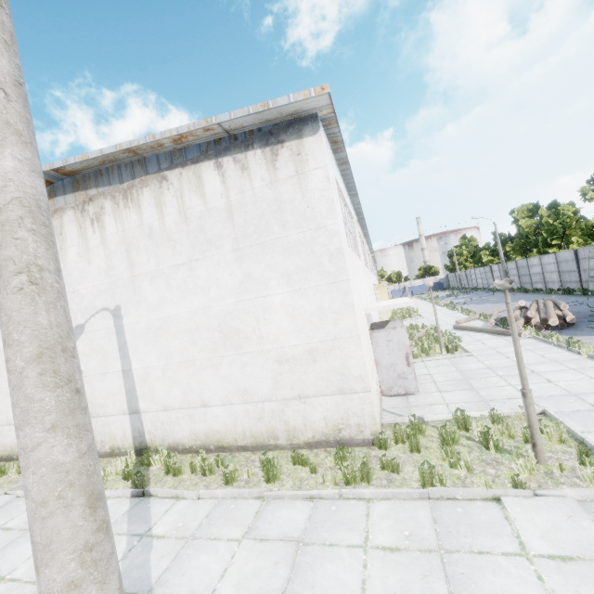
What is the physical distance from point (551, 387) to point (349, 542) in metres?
7.49

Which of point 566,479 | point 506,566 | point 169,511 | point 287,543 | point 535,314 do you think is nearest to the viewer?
point 506,566

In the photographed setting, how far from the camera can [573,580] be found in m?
3.33

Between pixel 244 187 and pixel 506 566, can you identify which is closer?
pixel 506 566

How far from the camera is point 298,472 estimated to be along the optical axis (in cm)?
645

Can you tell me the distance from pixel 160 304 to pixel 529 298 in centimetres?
3214

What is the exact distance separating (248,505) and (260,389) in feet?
8.45

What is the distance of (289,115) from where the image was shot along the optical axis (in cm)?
709

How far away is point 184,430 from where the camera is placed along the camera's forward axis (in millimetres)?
8398

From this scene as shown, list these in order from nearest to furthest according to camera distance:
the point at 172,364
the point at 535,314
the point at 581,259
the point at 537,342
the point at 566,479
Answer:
the point at 566,479 → the point at 172,364 → the point at 537,342 → the point at 535,314 → the point at 581,259

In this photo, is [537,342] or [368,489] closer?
[368,489]

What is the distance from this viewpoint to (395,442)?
6.79m

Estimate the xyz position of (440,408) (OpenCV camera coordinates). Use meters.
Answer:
(3.98, 3.11, 8.25)

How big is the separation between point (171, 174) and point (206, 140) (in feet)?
4.52

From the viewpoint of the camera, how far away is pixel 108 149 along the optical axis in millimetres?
8062

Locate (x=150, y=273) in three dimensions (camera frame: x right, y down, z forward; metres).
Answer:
(-4.20, -0.68, 8.54)

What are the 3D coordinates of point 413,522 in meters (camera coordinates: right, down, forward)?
(1.78, 3.45, 4.54)

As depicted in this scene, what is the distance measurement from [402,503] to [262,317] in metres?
4.76

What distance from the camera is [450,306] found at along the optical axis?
31.5 meters

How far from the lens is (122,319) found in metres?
8.88

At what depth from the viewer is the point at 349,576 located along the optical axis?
3.87 meters

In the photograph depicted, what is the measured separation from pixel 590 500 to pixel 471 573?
2294mm

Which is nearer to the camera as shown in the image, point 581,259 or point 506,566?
point 506,566
